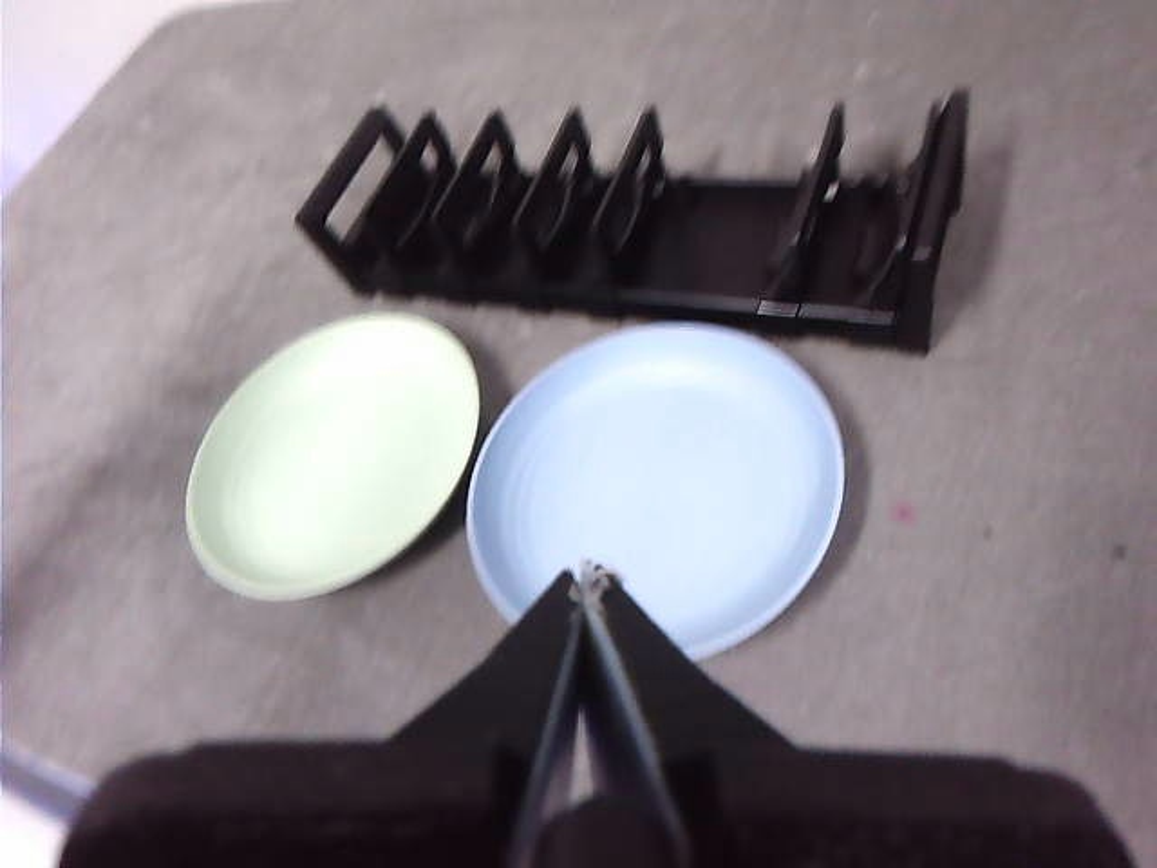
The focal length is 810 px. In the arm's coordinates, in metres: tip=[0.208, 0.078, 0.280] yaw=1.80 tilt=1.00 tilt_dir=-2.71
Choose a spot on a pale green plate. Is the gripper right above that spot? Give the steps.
Pale green plate: at (335, 452)
Spot straight below the gripper: (776, 863)
Gap right in the picture ≈ -0.254 m
Gap up in the picture ≈ 0.241 m
Picture right, in the arm's axes = (cos(yaw), sin(yaw)) = (cos(1.80), sin(1.80)) = (-0.227, 0.974)
Picture up, in the arm's axes = (-sin(yaw), cos(yaw)) = (-0.974, -0.227)
Move = gap right * picture right + gap up * picture up = -0.254 * (-0.227, 0.974) + 0.241 * (-0.974, -0.227) = (-0.177, -0.302) m
Goal = tip + move = (0.208, 0.078) + (-0.177, -0.302) = (0.031, -0.224) m
Distance to move = sqrt((-0.177)^2 + (-0.302)^2) = 0.350 m
Lined up (within 0.02 m)? 0.350 >= 0.02, so no
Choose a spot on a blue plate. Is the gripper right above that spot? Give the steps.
Blue plate: at (669, 456)
Spot straight below the gripper: (776, 863)
Gap right in the picture ≈ -0.034 m
Gap up in the picture ≈ 0.200 m
Picture right, in the arm's axes = (cos(yaw), sin(yaw)) = (cos(1.80), sin(1.80)) = (-0.227, 0.974)
Picture up, in the arm's axes = (-sin(yaw), cos(yaw)) = (-0.974, -0.227)
Move = gap right * picture right + gap up * picture up = -0.034 * (-0.227, 0.974) + 0.200 * (-0.974, -0.227) = (-0.187, -0.079) m
Goal = tip + move = (0.208, 0.078) + (-0.187, -0.079) = (0.021, -0.001) m
Distance to move = sqrt((-0.187)^2 + (-0.079)^2) = 0.203 m
Lined up (within 0.02 m)? 0.203 >= 0.02, so no
